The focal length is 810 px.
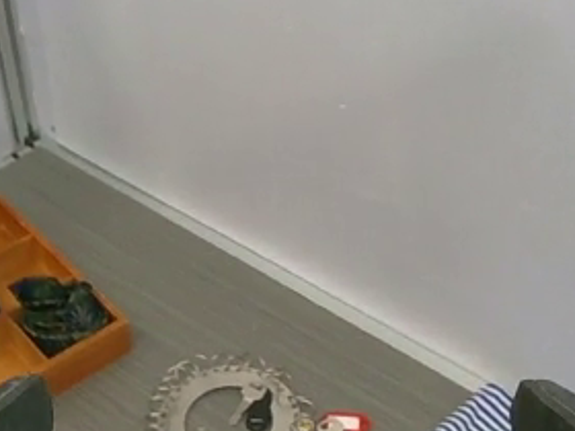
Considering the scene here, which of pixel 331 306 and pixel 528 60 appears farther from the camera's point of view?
pixel 331 306

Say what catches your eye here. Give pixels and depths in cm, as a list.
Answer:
- keys (350,421): 77.9 cm

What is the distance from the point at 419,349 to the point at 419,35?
34.1 cm

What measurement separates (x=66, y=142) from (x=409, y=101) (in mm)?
556

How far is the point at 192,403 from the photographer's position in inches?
31.26

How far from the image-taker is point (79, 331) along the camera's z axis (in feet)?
2.60

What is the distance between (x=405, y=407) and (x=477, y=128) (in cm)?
29.0

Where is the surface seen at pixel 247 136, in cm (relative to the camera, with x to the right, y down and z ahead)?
(-4.3, -8.4, 88.7)

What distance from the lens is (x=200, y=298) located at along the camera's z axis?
90.4cm

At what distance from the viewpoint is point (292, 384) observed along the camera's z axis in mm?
820

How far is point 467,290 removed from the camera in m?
0.80

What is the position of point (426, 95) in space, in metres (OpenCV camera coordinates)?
(0.122, -0.104, 0.724)

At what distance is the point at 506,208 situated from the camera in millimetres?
730

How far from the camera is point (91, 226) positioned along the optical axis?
38.77 inches

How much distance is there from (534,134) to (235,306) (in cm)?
38.3

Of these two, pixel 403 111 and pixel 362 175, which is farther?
pixel 362 175

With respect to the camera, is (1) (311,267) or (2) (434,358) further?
(1) (311,267)

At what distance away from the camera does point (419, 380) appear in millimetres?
833
